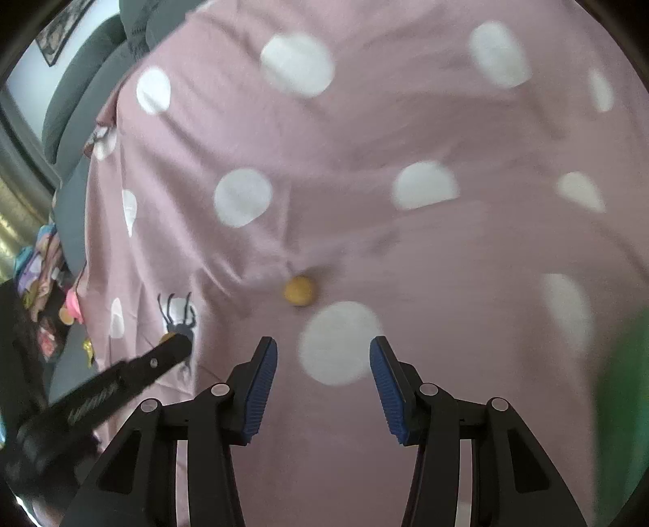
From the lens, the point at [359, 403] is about 16.0 cm away.
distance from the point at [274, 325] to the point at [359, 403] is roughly 10.6 cm
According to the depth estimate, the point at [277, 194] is 25.4 cm from the camera.
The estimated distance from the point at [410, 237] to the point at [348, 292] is 7.1 cm.
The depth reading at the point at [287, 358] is 20.3 cm.
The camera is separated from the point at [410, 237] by 19.8 cm.
